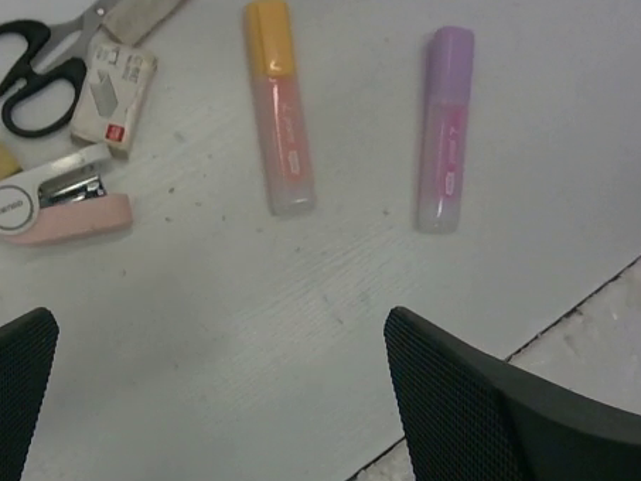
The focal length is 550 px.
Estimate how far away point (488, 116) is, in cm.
33.2
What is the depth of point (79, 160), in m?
0.260
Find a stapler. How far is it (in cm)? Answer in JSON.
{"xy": [51, 203], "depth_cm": 26.0}
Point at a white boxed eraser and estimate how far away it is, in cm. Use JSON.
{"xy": [119, 71], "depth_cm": 27.6}
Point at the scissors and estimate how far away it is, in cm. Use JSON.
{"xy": [41, 36], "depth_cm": 27.9}
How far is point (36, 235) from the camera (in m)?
0.257
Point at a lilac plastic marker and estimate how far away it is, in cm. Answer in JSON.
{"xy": [450, 57], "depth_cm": 31.8}
